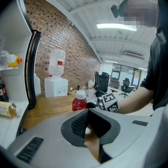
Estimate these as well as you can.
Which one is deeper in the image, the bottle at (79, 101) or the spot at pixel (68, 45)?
the spot at pixel (68, 45)
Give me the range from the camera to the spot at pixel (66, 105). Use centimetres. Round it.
39 cm
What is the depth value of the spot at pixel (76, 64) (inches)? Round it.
67 in
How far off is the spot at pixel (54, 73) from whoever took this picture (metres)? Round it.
0.72 m
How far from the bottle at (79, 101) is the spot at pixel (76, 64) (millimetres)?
1697 mm
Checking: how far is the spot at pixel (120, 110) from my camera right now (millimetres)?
191 mm
